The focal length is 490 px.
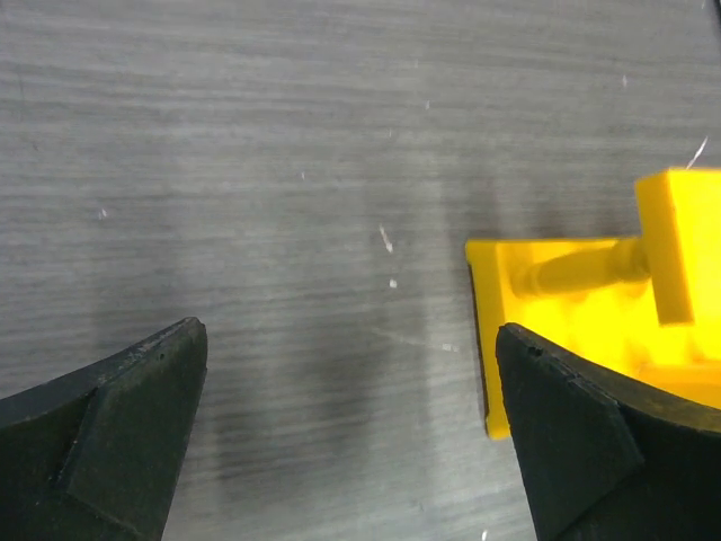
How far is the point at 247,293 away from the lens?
0.171m

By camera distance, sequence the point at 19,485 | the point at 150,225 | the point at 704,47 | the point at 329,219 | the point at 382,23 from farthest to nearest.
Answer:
the point at 704,47 > the point at 382,23 > the point at 329,219 > the point at 150,225 > the point at 19,485

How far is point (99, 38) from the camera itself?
170 mm

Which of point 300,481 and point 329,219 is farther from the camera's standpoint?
point 329,219

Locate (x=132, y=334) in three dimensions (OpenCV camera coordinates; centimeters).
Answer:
(-7.4, 2.1, 15.8)

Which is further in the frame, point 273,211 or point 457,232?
point 457,232

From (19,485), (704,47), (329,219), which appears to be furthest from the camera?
(704,47)

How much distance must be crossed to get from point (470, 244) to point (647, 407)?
124 millimetres

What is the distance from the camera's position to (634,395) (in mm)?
89

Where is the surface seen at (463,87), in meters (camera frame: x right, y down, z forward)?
(0.046, -0.081, 0.215)

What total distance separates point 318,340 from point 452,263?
64mm

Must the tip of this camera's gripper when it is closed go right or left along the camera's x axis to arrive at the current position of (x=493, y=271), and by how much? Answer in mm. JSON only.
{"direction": "right", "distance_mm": 55}

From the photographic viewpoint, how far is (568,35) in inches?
9.49

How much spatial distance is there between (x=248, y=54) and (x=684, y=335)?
0.216 metres

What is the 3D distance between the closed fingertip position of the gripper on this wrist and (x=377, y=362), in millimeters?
37

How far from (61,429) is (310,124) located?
0.143 meters

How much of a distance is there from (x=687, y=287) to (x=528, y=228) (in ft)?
0.330

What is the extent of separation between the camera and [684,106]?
0.258 metres

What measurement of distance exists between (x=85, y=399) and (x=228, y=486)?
8.7 cm

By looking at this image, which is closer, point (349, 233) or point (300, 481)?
point (300, 481)

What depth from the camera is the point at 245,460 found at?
0.161 meters

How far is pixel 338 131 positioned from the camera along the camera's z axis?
0.193 metres

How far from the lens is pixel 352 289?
0.184m

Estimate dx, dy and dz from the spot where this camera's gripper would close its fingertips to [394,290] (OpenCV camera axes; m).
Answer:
(0.016, -0.011, 0.039)

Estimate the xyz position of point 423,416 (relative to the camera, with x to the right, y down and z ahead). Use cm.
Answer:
(2.4, 5.5, 18.3)

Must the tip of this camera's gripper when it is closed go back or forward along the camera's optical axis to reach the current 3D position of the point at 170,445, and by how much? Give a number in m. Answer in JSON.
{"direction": "back", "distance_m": 0.029}

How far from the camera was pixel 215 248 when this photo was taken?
171mm
